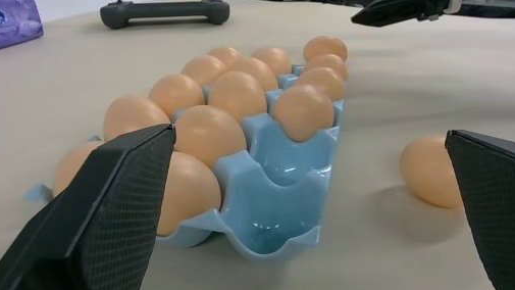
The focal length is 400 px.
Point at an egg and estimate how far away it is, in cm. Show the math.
Position in the image: (305, 112)
Opposite edges: (291, 88), (315, 131)
Apparent size = sqrt((315 - 291)^2 + (131 - 88)^2) = 49 px
Real size: about 3.3 cm
Distance from the camera = focal length * real size / apparent size = 400 * 3.3 / 49 = 26.9 cm
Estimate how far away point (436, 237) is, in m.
0.204
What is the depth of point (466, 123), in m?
0.334
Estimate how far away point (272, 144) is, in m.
0.240
